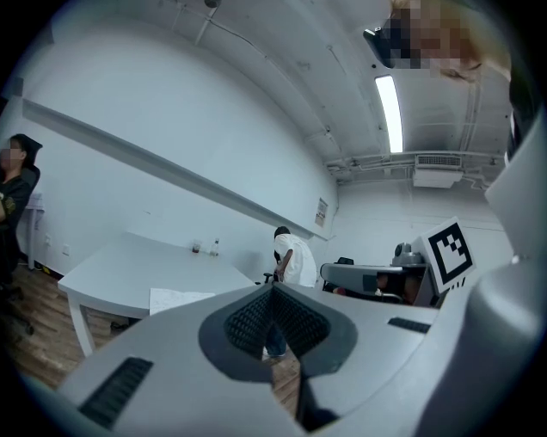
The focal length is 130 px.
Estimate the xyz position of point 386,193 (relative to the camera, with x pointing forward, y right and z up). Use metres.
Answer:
(2.440, 2.602, 0.588)

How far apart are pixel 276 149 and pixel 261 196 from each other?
2.431 ft

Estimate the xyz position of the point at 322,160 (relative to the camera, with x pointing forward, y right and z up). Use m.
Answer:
(2.618, 1.058, 1.266)

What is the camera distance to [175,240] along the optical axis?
1070 mm

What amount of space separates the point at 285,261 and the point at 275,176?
1.14 m

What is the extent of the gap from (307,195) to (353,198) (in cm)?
155.4

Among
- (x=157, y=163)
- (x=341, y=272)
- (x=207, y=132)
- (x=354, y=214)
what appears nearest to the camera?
(x=341, y=272)

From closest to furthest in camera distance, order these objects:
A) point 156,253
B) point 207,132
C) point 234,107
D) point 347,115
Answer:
point 156,253, point 207,132, point 234,107, point 347,115

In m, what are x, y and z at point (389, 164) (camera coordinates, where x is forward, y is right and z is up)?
(2.064, 2.377, 1.109)

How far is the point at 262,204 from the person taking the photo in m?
1.59

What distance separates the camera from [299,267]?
1.03 m

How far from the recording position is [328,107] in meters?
1.63

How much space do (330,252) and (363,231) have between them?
889mm

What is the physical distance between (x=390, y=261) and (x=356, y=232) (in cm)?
95.5

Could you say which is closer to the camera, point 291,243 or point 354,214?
point 291,243

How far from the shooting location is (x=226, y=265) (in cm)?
109.8

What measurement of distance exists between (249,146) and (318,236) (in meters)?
2.16

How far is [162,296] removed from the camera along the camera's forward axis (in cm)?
36.1

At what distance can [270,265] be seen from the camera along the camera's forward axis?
6.362ft

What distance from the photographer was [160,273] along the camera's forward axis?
1.670ft

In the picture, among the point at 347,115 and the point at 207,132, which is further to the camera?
the point at 347,115

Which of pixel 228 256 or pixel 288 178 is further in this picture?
pixel 288 178

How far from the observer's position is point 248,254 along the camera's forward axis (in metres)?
1.67
